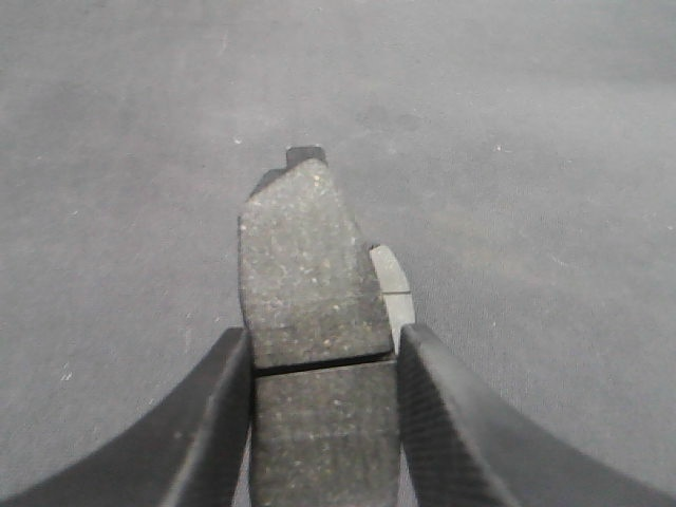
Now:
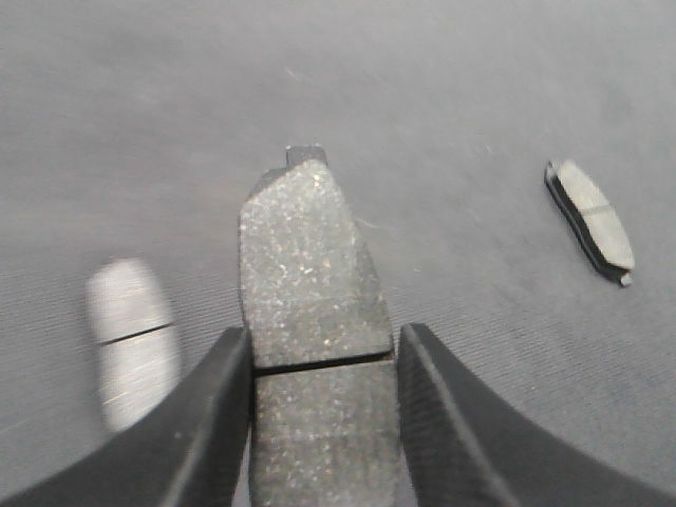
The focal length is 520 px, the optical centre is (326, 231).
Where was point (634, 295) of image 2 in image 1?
out of view
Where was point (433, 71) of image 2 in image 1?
[619, 163]
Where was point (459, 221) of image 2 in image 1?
[643, 276]
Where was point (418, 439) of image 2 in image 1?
on the gripper
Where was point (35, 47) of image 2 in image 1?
[323, 110]
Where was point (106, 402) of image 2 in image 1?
hidden
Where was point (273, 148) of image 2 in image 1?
[485, 196]
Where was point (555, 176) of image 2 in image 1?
out of view
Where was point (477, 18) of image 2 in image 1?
[660, 130]
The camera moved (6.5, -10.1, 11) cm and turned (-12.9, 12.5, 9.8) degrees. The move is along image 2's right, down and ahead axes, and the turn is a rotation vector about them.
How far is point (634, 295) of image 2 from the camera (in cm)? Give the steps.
In image 1: out of view, so can't triangulate
Depth by eye ≈ 39.3 cm
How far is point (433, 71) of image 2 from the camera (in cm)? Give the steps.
In image 1: (619, 163)
Lens distortion: small
With the camera's turn undone = (619, 163) rotated by (12.9, -12.5, -9.8) degrees = (473, 11)
Shift in y = 11 − 71 = -60 px
Pixels from centre = 11 − 231 = -220 px
Depth = (focal length × move down − pixels from centre × move ahead) ÷ shift = (520 × (-10.1) − (-220) × 11) ÷ (-60) = (-5252 − (-2420)) ÷ (-60) = -2832 ÷ (-60) = 47.2 cm
